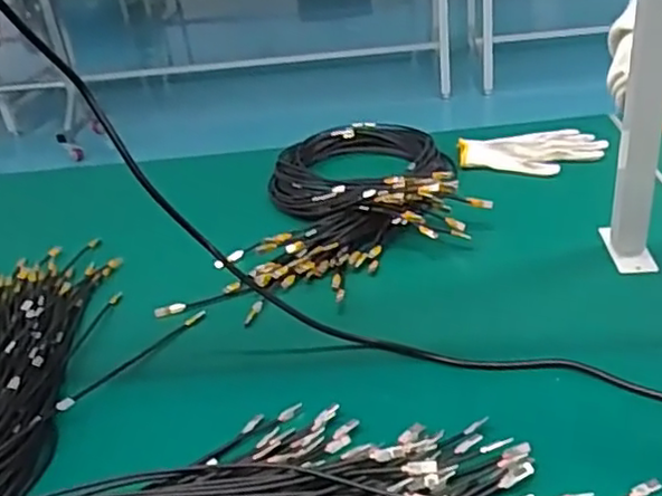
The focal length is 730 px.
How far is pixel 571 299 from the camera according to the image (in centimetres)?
73.8

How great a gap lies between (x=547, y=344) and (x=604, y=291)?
92 millimetres

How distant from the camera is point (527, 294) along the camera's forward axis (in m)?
0.752

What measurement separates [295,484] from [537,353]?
30.0 cm

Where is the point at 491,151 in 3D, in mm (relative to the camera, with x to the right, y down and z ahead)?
(231, -137, 1043)

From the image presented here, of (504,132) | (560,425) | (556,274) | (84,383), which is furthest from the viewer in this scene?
(504,132)

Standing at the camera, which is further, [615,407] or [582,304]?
[582,304]

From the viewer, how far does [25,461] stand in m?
0.595

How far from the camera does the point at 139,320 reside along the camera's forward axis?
2.608ft

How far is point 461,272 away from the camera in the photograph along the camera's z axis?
798 mm

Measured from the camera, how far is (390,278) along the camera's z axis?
79.7 cm

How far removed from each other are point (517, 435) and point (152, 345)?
38.1 centimetres

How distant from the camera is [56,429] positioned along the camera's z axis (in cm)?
62.6

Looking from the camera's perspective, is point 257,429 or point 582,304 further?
point 582,304

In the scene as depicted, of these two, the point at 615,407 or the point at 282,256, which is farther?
the point at 282,256

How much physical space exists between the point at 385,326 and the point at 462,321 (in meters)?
0.080

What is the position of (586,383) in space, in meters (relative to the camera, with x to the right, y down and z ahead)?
(0.216, 0.115, 0.596)

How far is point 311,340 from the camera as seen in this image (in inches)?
28.43

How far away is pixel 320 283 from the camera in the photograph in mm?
807

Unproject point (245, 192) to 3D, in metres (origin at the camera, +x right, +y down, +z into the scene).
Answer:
(-0.126, -0.081, 1.103)

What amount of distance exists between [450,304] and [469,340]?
0.052m

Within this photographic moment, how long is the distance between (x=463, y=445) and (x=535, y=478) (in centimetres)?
5.9

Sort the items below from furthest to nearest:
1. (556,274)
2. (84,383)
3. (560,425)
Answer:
(556,274)
(84,383)
(560,425)
